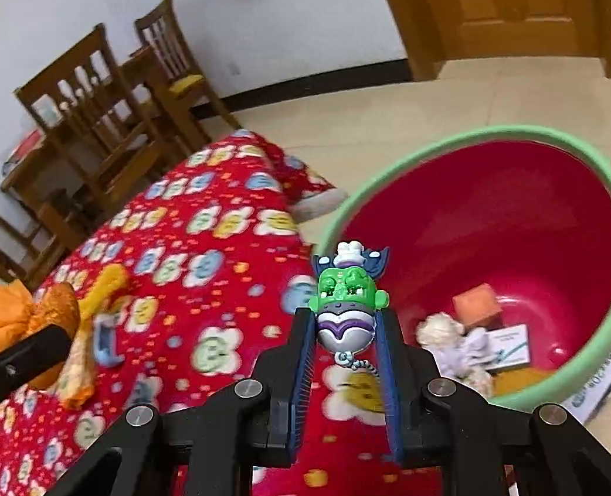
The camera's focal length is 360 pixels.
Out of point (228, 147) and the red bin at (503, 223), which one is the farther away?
point (228, 147)
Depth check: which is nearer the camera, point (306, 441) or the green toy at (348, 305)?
green toy at (348, 305)
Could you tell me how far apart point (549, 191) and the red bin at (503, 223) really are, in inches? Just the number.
3.1
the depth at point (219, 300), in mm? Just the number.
252
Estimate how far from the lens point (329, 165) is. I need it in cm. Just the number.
137.7
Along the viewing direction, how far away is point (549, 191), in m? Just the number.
0.259
